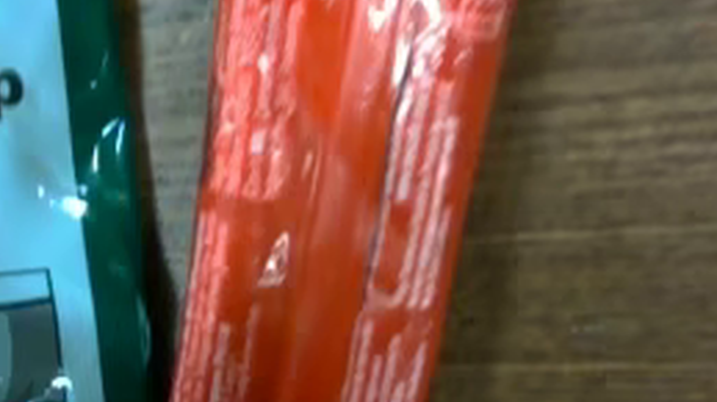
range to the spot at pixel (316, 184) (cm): 8.7
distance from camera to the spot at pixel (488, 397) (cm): 10.5
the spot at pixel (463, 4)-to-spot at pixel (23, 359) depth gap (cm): 2.5
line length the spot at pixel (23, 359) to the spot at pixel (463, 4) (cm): 6.6
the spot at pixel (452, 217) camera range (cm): 8.7
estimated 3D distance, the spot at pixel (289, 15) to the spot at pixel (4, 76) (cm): 3.6
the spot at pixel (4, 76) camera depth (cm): 9.6
